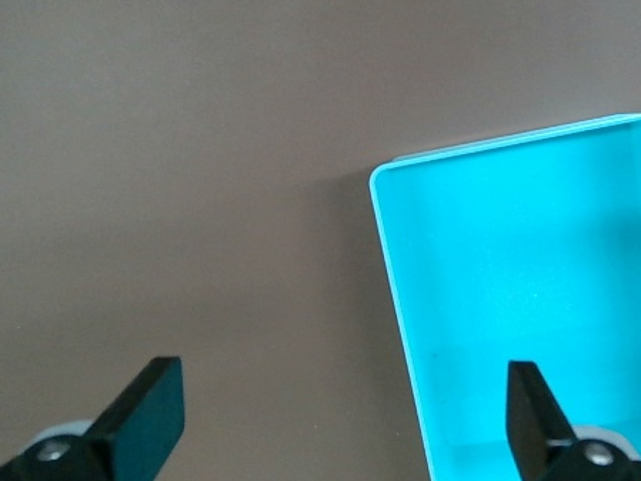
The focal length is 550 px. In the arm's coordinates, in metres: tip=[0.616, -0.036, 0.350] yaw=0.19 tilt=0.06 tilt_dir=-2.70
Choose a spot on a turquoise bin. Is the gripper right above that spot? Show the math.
Turquoise bin: pixel (548, 247)
Spot straight below the gripper: (391, 190)
Gap right in the image ≈ 0.145 m
Gap up in the image ≈ -0.058 m
Image right, in the arm's axes = (cos(yaw), sin(yaw)) = (cos(0.19), sin(0.19)) = (0.982, 0.189)
Image up, in the arm's axes = (-sin(yaw), cos(yaw)) = (-0.189, 0.982)
Move = gap right * image right + gap up * image up = 0.145 * (0.982, 0.189) + (-0.058) * (-0.189, 0.982) = (0.153, -0.030) m
New position = tip + move = (0.616, -0.036) + (0.153, -0.030) = (0.769, -0.066) m
Length of the move = sqrt(0.153^2 + (-0.030)^2) = 0.156 m
Lined up (within 0.02 m)? 0.156 >= 0.02, so no
